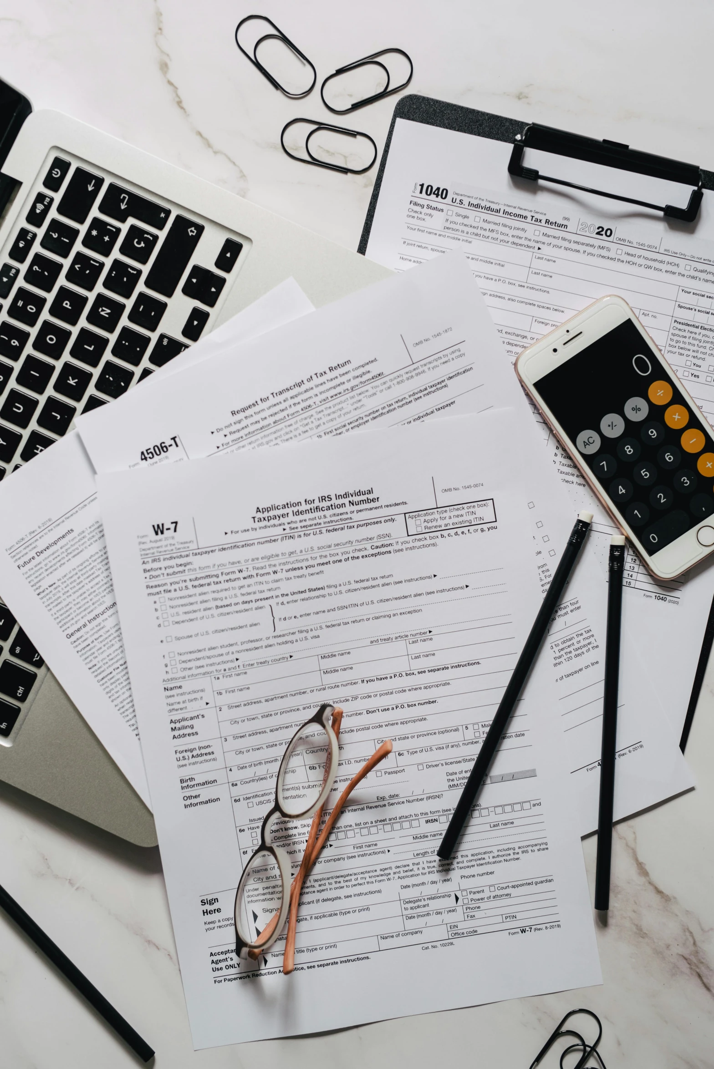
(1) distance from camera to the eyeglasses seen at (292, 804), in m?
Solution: About 0.420 m.
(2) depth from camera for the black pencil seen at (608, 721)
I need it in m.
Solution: About 0.425 m.
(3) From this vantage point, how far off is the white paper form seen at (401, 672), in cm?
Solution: About 42.3 cm.
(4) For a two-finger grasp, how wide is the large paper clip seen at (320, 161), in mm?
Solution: About 22 mm.
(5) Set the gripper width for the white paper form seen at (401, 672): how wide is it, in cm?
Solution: About 20.7 cm.
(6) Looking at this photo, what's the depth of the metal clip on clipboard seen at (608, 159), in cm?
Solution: About 43.3 cm.
